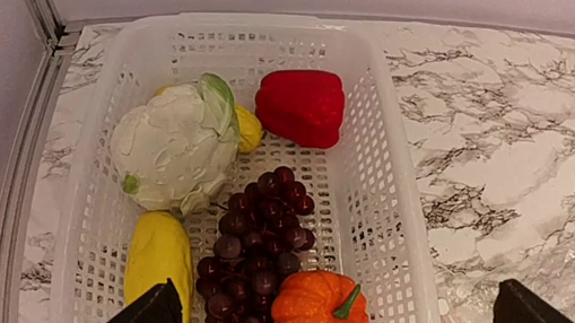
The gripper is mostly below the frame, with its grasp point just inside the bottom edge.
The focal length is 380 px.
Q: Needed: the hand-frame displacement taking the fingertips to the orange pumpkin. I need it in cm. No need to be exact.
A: It needs 1 centimeter left, 15 centimeters down and 10 centimeters forward.
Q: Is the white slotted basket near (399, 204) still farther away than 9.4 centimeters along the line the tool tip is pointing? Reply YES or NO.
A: YES.
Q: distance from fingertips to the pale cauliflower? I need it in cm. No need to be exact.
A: 22 centimeters.
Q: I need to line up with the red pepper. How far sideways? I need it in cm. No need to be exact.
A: Should be 3 centimeters left.
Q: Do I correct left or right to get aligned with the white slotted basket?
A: Right, I think.
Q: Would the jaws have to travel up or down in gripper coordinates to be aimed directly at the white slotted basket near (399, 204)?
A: To aim directly at the white slotted basket near (399, 204), the end effector must shift, in its own frame, down.
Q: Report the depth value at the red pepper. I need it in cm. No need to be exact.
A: Estimated at 36 centimeters.
